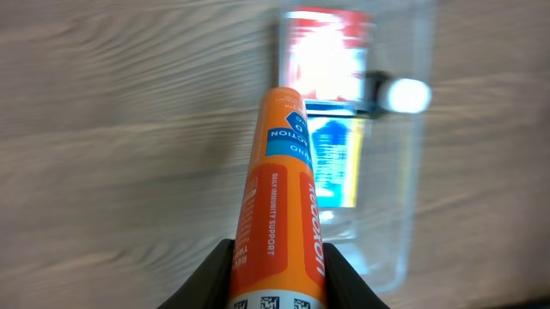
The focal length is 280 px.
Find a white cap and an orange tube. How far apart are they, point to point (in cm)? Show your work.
White cap: pixel (406, 93), depth ≈ 24.8 cm
Orange tube: pixel (278, 269), depth ≈ 7.1 cm
Gap across the image ≈ 14.3 cm
Depth gap = 24.8 - 7.1 = 17.7 cm
Total distance = sqrt(gap across the image^2 + depth gap^2) = sqrt(14.3^2 + 17.7^2) = 22.8 cm
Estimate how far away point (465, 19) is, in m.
0.355
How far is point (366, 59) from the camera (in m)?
0.351
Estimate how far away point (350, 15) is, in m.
0.267
